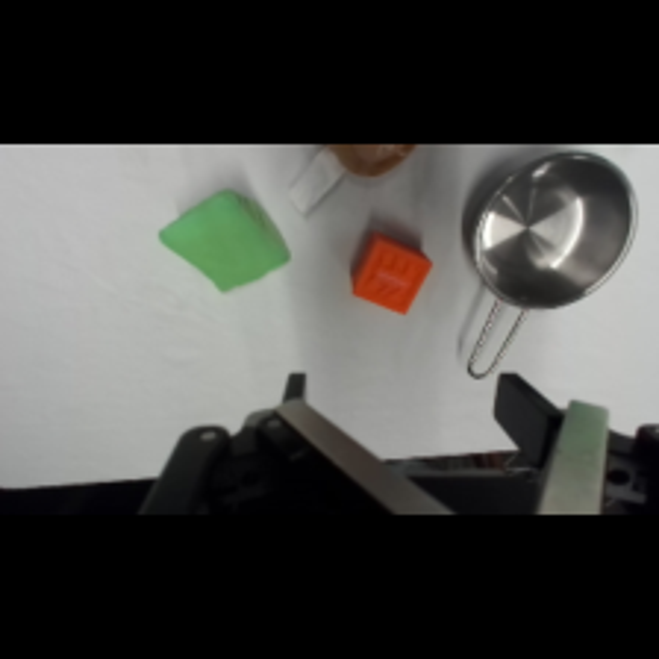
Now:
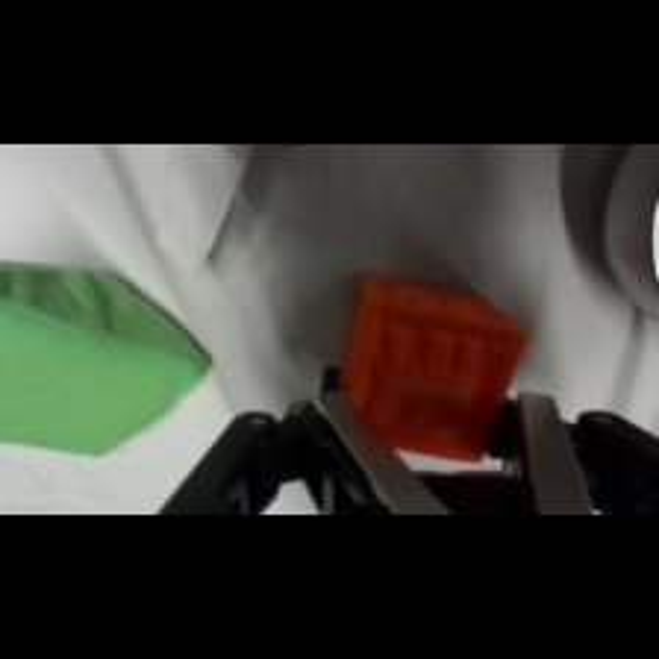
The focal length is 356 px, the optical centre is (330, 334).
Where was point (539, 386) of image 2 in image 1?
[437, 301]
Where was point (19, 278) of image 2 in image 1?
[240, 198]
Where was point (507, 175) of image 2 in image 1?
[440, 202]
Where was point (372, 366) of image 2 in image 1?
[369, 264]
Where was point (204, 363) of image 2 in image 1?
[288, 256]
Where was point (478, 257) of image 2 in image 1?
[421, 234]
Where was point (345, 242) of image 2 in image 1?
[366, 214]
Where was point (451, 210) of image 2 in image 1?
[415, 211]
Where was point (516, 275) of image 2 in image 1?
[436, 246]
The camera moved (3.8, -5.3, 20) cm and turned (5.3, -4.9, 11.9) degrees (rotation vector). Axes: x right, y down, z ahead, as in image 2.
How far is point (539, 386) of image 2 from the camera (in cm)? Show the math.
Same point in image 1: (437, 301)
Lens distortion: small
Without the rotation = (437, 301) rotated by (-5.3, 4.9, -11.9) degrees = (464, 308)
Shift in y = 308 − 386 = -78 px
Pixels from centre = 308 − 334 = -26 px
Depth = (focal length × move down − pixels from centre × move ahead) ÷ shift = (356 × (-5.3) − (-26) × 20) ÷ (-78) = (-1886.8 − (-520)) ÷ (-78) = -1366.8 ÷ (-78) = 17.5 cm
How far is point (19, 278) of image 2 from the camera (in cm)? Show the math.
Same point in image 1: (240, 198)
Lens distortion: small
Without the rotation = (240, 198) rotated by (-5.3, 4.9, -11.9) degrees = (252, 254)
Shift in x = 252 − 19 = 233 px
Pixels from centre = 252 − 330 = -78 px
Depth = (focal length × move right − pixels from centre × move ahead) ÷ shift = (356 × 3.8 − (-78) × 20) ÷ 233 = (1352.8 − (-1560)) ÷ 233 = 2912.8 ÷ 233 = 12.5 cm
